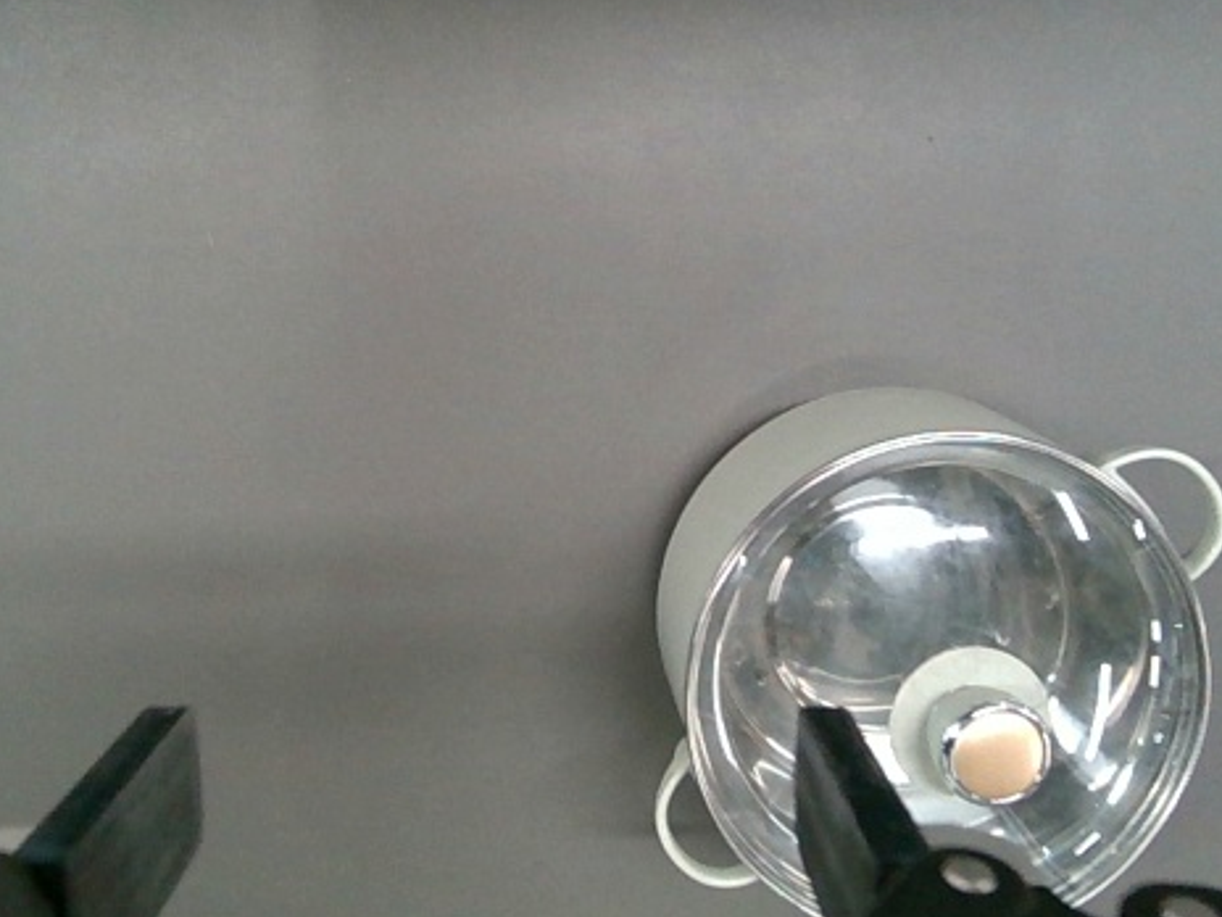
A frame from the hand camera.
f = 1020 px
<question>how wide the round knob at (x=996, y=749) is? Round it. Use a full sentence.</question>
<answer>The round knob at (x=996, y=749) has a width of 4 centimeters.</answer>
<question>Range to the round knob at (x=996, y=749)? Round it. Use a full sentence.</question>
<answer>In camera coordinates, the round knob at (x=996, y=749) has a depth of 41 centimeters.</answer>
